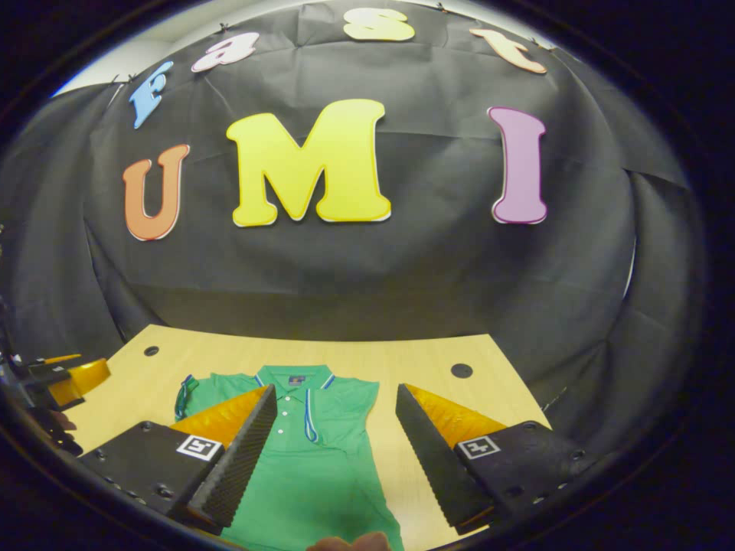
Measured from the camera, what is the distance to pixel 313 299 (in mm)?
555

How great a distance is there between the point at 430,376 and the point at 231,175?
27.23 inches

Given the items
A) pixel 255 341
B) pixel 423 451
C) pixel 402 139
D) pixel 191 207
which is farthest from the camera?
pixel 255 341

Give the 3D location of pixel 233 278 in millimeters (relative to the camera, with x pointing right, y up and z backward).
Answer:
(-325, -8, -529)

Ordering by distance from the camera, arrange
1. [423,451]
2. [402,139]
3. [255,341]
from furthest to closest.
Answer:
[255,341]
[402,139]
[423,451]

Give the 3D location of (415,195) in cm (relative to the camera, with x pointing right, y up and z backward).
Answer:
(9.9, 18.1, -46.0)

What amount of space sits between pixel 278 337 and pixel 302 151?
537 millimetres

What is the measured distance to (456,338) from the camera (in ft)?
2.098

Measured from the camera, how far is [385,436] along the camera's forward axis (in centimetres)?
34.8

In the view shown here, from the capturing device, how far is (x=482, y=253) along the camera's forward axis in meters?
0.505

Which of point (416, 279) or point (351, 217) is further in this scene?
point (416, 279)

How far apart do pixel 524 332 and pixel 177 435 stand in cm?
75.7

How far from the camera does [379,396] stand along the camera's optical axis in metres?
0.450

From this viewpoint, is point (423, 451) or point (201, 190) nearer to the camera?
point (423, 451)

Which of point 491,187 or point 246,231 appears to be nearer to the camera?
point 491,187

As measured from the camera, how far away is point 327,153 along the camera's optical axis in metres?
0.432

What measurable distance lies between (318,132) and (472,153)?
12.55 inches

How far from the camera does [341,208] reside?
47.3 centimetres

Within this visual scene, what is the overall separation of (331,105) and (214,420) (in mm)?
581

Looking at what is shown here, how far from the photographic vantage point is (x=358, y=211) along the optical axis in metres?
0.475

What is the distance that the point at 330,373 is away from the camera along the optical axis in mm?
508

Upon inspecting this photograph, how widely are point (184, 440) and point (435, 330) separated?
2.084ft

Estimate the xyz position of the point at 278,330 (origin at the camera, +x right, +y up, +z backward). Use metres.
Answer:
(-0.238, -0.171, -0.612)
